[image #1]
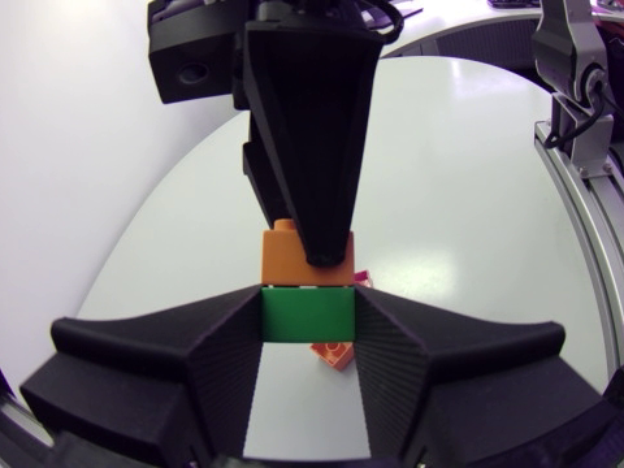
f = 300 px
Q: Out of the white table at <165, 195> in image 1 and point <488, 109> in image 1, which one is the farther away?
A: the white table at <165, 195> in image 1
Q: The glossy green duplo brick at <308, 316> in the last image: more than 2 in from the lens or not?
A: yes
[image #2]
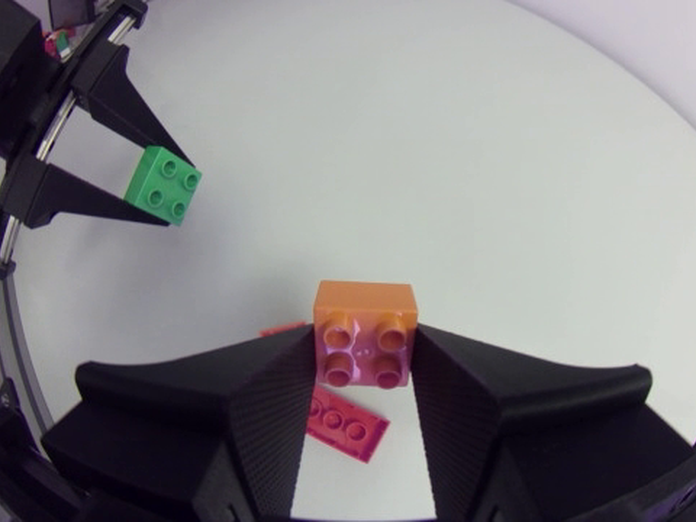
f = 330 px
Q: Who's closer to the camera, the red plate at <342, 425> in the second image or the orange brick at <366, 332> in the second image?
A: the orange brick
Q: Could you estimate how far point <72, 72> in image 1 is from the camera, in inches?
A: 18.9 in
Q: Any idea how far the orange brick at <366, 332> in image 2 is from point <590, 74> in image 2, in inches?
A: 19.0 in
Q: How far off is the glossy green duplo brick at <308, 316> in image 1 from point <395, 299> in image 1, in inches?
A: 1.2 in
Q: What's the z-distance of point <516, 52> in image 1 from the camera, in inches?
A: 52.9 in
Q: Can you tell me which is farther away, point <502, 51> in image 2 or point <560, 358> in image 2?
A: point <502, 51> in image 2
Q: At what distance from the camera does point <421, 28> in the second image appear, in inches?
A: 13.9 in
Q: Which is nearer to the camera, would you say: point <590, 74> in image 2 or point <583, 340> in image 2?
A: point <583, 340> in image 2
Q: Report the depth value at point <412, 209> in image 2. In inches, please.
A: 9.8 in
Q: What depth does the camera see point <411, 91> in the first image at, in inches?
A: 20.5 in
